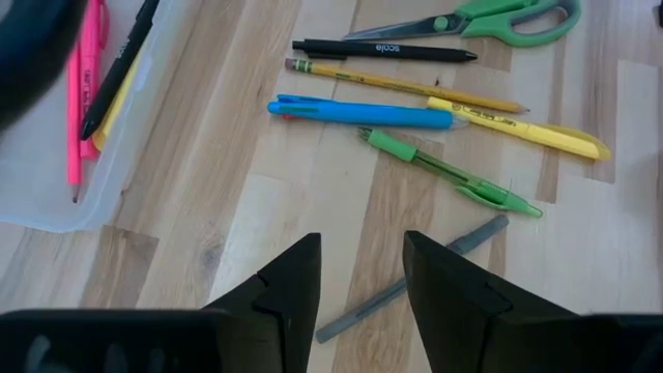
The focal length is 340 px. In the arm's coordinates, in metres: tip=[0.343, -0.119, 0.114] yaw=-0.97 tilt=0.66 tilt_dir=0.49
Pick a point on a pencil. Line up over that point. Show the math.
Pencil: pixel (297, 65)
Spot straight below the gripper: (334, 272)
Error right in the image ~ -0.029 m
Error up in the image ~ 0.153 m
Image right, in the arm's axes = (cos(yaw), sin(yaw)) = (cos(-0.97), sin(-0.97)) = (0.565, -0.825)
Image up, in the arm's axes = (-sin(yaw), cos(yaw)) = (0.825, 0.565)
Move = error right * image right + error up * image up = -0.029 * (0.565, -0.825) + 0.153 * (0.825, 0.565) = (0.110, 0.110) m
Target = tip + move = (0.343, -0.119) + (0.110, 0.110) = (0.453, -0.009) m
Distance to move = sqrt(0.110**2 + 0.110**2) = 0.156 m
Lined up before moving (within 0.02 m)? 0.156 >= 0.02, so no
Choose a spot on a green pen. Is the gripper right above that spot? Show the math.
Green pen: pixel (478, 188)
Spot straight below the gripper: (334, 272)
Error right in the image ~ 0.101 m
Error up in the image ~ 0.058 m
Image right, in the arm's axes = (cos(yaw), sin(yaw)) = (cos(-0.97), sin(-0.97)) = (0.565, -0.825)
Image up, in the arm's axes = (-sin(yaw), cos(yaw)) = (0.825, 0.565)
Move = error right * image right + error up * image up = 0.101 * (0.565, -0.825) + 0.058 * (0.825, 0.565) = (0.105, -0.051) m
Target = tip + move = (0.343, -0.119) + (0.105, -0.051) = (0.448, -0.170) m
Distance to move = sqrt(0.105**2 + (-0.051)**2) = 0.117 m
Lined up (within 0.02 m)? 0.117 >= 0.02, so no
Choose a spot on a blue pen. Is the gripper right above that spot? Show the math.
Blue pen: pixel (293, 107)
Spot straight below the gripper: (334, 272)
Error right in the image ~ -0.031 m
Error up in the image ~ 0.114 m
Image right, in the arm's axes = (cos(yaw), sin(yaw)) = (cos(-0.97), sin(-0.97)) = (0.565, -0.825)
Image up, in the arm's axes = (-sin(yaw), cos(yaw)) = (0.825, 0.565)
Move = error right * image right + error up * image up = -0.031 * (0.565, -0.825) + 0.114 * (0.825, 0.565) = (0.077, 0.090) m
Target = tip + move = (0.343, -0.119) + (0.077, 0.090) = (0.420, -0.029) m
Distance to move = sqrt(0.077**2 + 0.090**2) = 0.118 m
Lined up (within 0.02 m)? 0.118 >= 0.02, so no
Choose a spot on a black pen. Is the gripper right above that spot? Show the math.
Black pen: pixel (329, 50)
Spot straight below the gripper: (334, 272)
Error right in the image ~ -0.005 m
Error up in the image ~ 0.167 m
Image right, in the arm's axes = (cos(yaw), sin(yaw)) = (cos(-0.97), sin(-0.97)) = (0.565, -0.825)
Image up, in the arm's axes = (-sin(yaw), cos(yaw)) = (0.825, 0.565)
Move = error right * image right + error up * image up = -0.005 * (0.565, -0.825) + 0.167 * (0.825, 0.565) = (0.135, 0.098) m
Target = tip + move = (0.343, -0.119) + (0.135, 0.098) = (0.478, -0.021) m
Distance to move = sqrt(0.135**2 + 0.098**2) = 0.167 m
Lined up (within 0.02 m)? 0.167 >= 0.02, so no
